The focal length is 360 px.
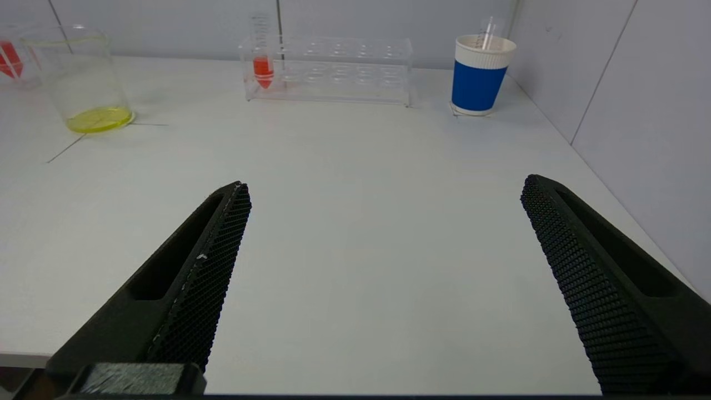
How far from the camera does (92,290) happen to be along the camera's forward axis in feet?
0.84

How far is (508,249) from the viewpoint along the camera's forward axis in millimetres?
303

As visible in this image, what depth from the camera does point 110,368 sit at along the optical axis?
61mm

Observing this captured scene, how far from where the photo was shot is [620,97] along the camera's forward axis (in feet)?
1.20

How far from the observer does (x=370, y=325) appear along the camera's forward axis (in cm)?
24.2

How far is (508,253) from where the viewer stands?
29.8 centimetres

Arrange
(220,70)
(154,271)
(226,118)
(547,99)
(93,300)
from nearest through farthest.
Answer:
(154,271) < (93,300) < (226,118) < (547,99) < (220,70)

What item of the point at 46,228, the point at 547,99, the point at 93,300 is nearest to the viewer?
the point at 93,300

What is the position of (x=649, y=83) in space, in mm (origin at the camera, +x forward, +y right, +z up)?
(330, 268, 112)

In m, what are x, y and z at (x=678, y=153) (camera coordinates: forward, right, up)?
(0.297, 0.266, 0.042)

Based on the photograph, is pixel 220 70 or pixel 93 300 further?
pixel 220 70

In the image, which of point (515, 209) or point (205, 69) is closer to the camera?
point (515, 209)

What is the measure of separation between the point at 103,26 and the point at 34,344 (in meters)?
0.64

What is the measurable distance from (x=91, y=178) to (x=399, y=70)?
41.5cm

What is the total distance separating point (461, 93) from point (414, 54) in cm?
21.2

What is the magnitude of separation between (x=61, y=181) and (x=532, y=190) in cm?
42.4

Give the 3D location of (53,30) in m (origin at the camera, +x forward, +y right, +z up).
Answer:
(0.435, -0.370, 0.211)

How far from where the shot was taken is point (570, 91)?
455 mm

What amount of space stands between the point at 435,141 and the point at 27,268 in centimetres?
40.4

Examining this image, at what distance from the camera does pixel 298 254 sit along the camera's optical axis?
29.0 cm

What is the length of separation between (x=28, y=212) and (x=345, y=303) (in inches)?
11.68

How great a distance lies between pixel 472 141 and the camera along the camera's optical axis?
0.45 meters

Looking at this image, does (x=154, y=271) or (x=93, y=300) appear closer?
(x=154, y=271)
